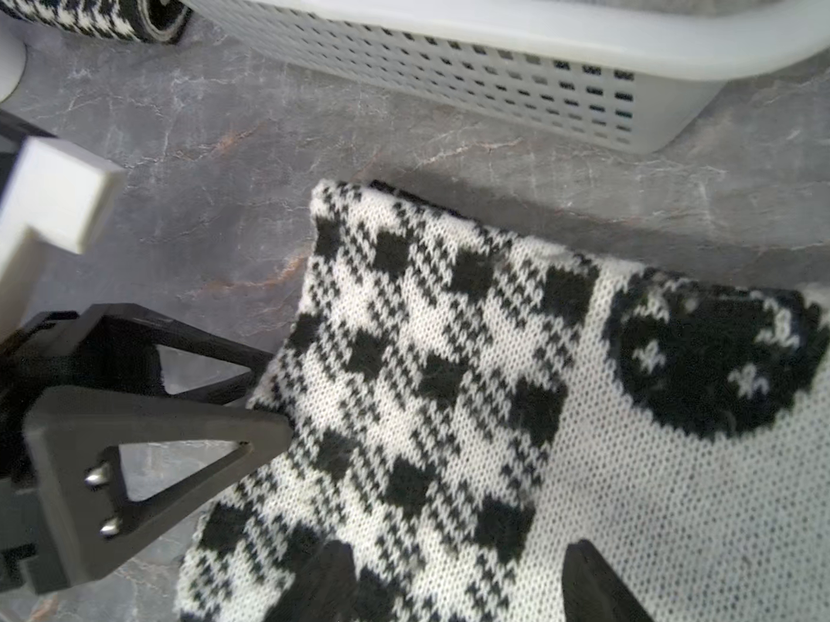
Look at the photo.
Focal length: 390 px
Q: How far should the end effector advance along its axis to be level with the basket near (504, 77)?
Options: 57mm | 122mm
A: 122mm
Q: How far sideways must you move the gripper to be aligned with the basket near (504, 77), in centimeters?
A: right: 2.0cm
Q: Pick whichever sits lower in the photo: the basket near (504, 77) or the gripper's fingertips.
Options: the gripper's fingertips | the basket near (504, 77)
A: the gripper's fingertips
